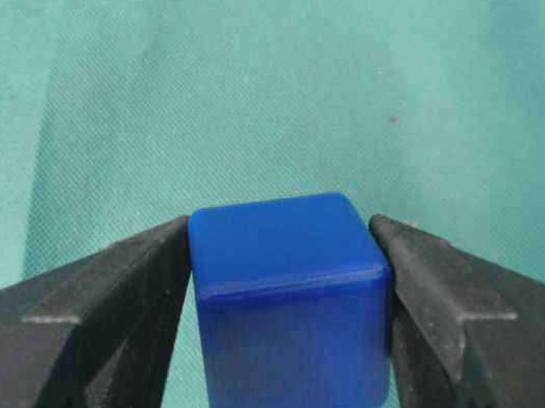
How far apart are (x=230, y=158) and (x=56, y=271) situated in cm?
13.0

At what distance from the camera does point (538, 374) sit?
0.078m

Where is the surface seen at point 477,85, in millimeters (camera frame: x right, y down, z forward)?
(75, -44, 245)

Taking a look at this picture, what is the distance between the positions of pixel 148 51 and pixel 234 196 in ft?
0.217

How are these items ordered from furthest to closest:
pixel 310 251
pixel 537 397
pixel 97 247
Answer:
pixel 97 247, pixel 310 251, pixel 537 397

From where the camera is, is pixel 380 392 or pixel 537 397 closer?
pixel 537 397

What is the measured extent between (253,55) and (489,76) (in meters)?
0.087

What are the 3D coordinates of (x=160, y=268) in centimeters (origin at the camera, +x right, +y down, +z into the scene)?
(-2.2, 1.3, 13.2)

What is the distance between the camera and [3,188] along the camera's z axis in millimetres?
238

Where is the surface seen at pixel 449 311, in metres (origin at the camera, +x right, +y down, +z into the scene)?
(0.025, 0.016, 0.096)

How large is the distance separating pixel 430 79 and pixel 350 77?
3.0 centimetres

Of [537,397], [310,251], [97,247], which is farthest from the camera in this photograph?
[97,247]

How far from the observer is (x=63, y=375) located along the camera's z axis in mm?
87

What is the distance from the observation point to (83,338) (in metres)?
0.093

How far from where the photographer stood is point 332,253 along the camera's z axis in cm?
12.7

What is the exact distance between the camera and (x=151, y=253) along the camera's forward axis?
126 millimetres

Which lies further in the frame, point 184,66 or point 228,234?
point 184,66

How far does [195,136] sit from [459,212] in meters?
0.097

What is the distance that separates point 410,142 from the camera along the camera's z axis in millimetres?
240

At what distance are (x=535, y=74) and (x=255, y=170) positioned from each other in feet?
0.356

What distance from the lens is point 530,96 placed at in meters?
0.242

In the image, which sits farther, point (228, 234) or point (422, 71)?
point (422, 71)

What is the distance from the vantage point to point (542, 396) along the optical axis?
0.077m
